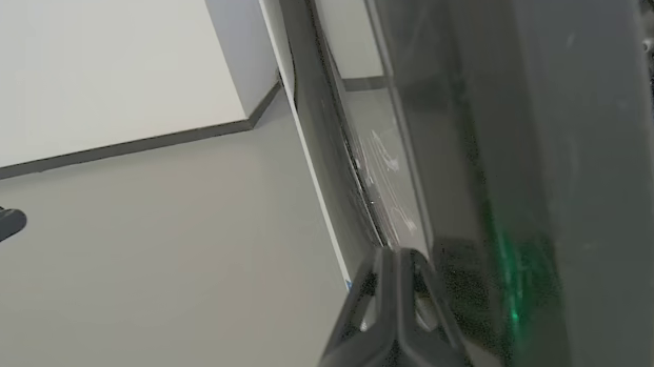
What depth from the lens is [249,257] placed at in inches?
38.93

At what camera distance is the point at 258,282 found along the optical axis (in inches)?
36.05

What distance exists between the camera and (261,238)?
1.028 m

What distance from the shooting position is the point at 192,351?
807mm

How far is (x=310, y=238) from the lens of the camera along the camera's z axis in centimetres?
99.3

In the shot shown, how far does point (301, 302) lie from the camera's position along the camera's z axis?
2.775 feet

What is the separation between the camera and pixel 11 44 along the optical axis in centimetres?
143.5
